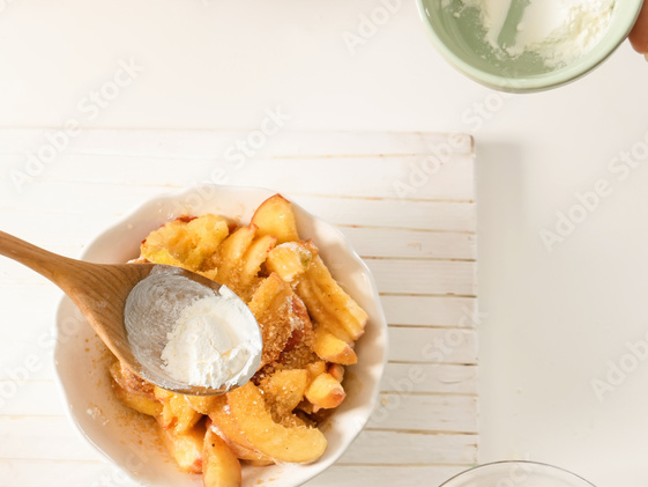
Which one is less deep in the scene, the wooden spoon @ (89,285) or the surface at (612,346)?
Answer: The wooden spoon @ (89,285)
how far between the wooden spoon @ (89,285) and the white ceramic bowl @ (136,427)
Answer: 100mm
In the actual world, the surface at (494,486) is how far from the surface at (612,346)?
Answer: 125mm
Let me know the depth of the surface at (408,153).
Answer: 776mm
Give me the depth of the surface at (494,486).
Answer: 725mm
